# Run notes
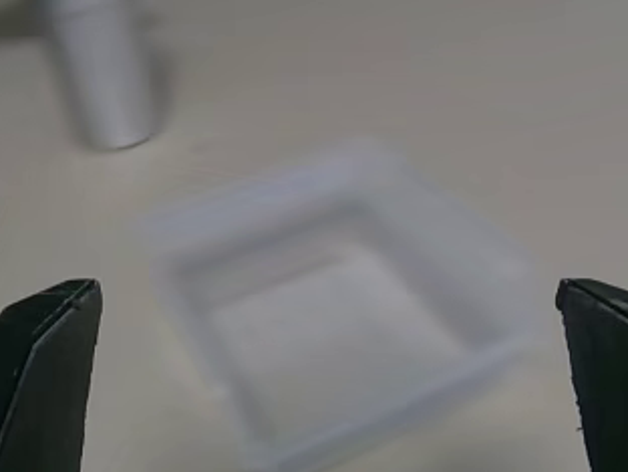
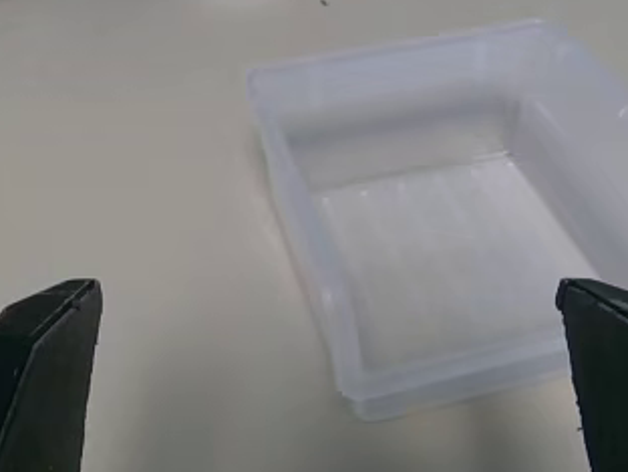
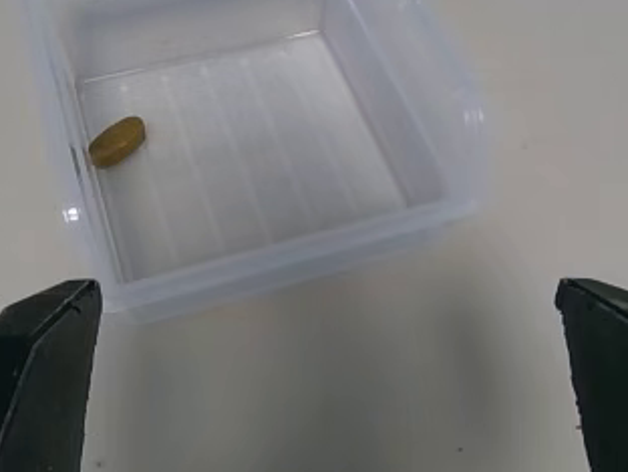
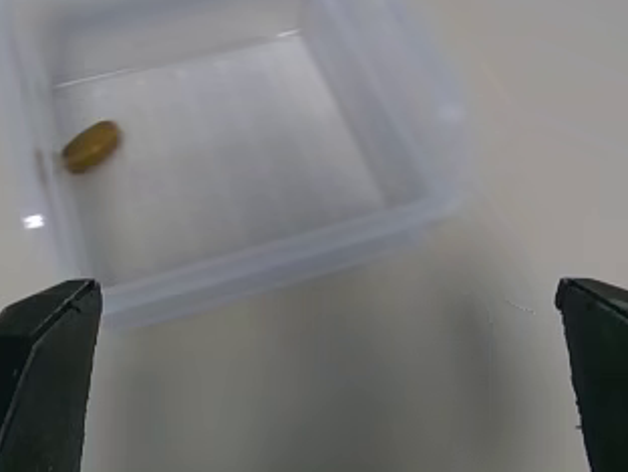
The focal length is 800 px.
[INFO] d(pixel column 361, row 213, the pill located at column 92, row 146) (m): 0.078
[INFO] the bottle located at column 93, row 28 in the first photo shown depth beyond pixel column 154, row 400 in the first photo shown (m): 0.127
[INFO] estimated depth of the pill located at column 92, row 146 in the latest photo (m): 0.222
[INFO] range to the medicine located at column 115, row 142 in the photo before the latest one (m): 0.226
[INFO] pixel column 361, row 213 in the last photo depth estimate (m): 0.218
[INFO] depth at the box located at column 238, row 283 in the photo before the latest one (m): 0.201
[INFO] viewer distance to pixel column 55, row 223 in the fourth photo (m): 0.211
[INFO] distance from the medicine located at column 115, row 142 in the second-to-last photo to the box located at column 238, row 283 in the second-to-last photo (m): 0.060
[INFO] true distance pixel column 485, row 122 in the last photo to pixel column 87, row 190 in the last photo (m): 0.116
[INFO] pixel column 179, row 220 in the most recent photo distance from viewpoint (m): 0.213
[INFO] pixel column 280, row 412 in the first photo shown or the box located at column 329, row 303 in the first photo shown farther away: box located at column 329, row 303 in the first photo shown
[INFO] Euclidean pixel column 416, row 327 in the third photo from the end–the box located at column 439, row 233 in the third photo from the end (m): 0.041
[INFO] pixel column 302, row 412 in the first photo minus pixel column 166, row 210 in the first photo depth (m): -0.111
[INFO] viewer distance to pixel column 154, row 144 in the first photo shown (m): 0.419
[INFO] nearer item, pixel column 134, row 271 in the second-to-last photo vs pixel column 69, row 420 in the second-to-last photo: pixel column 69, row 420 in the second-to-last photo
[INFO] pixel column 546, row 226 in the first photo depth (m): 0.313
